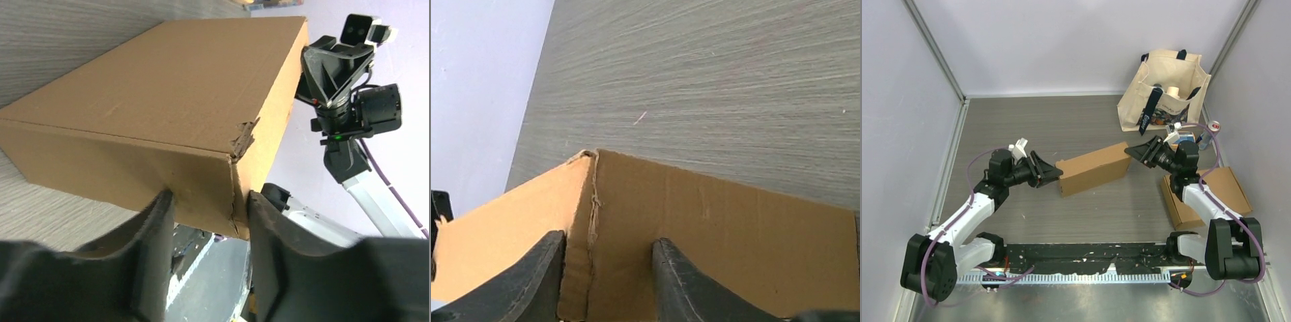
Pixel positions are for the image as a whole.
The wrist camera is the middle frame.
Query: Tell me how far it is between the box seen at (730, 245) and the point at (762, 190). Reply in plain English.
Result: The estimated distance from the point at (762, 190) to the box seen at (730, 245) is 3.6 centimeters.
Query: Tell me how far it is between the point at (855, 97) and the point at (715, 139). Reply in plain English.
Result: The estimated distance from the point at (715, 139) to the point at (855, 97) is 11.9 centimeters.
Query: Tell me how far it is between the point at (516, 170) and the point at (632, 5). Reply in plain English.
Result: The estimated distance from the point at (632, 5) to the point at (516, 170) is 38.8 centimeters.
